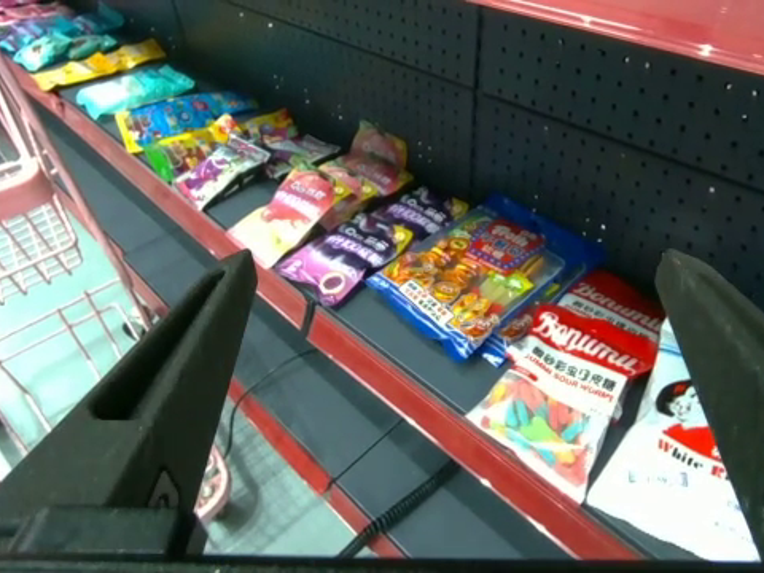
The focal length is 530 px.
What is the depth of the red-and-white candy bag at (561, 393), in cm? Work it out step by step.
Physical size ≈ 10.4 cm
Edges: (510, 367), (611, 419)
Size in the image = √((611 − 510)² + (419 − 367)²) = 114 px
Depth = focal length × physical size ÷ size in the image = 530 × 10.4 ÷ 114 = 48.4 cm
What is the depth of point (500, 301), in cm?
58.9
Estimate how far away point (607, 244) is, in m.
0.657
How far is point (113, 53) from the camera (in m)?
1.239
